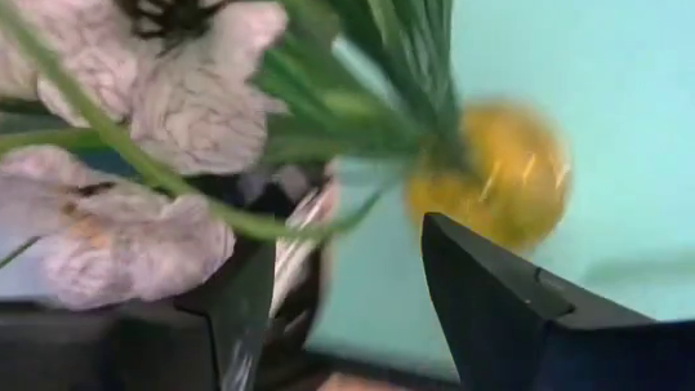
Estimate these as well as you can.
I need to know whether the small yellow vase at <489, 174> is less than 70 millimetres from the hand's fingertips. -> No
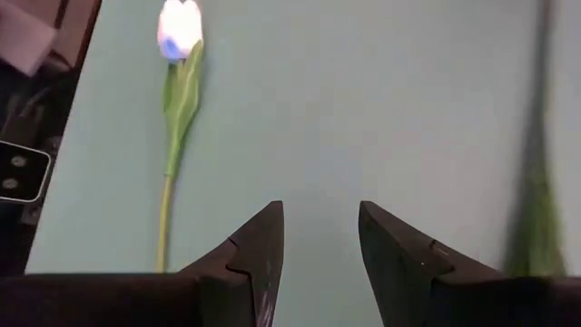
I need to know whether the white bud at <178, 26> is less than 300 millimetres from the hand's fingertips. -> Yes
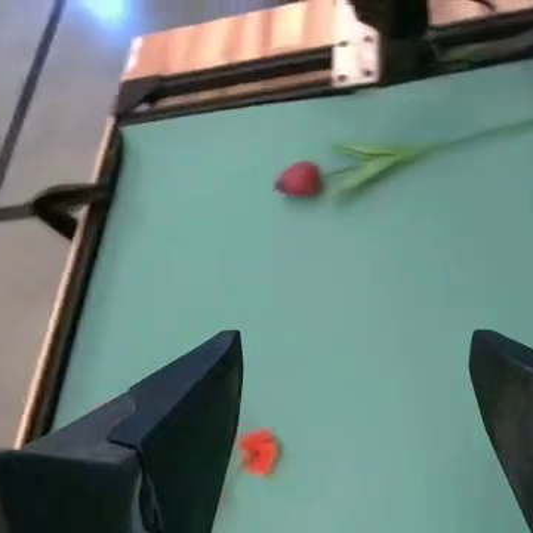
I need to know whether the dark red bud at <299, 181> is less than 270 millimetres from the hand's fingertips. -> No
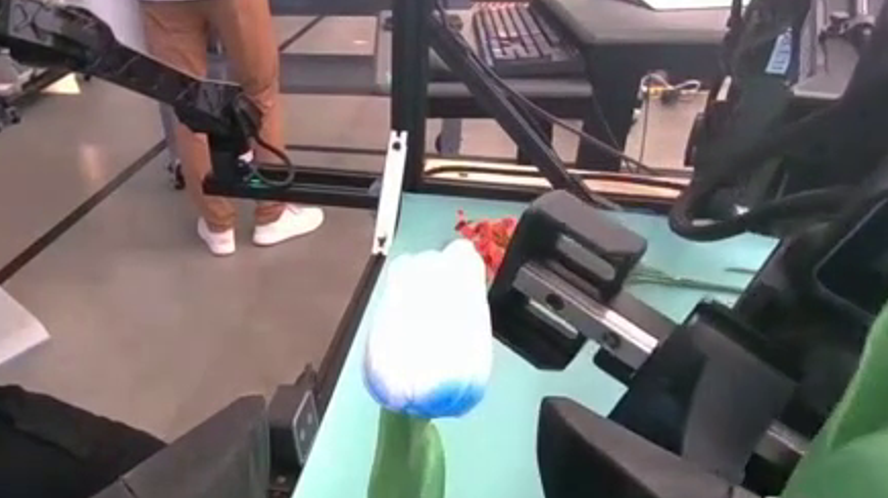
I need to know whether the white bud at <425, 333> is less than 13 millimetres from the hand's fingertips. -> No
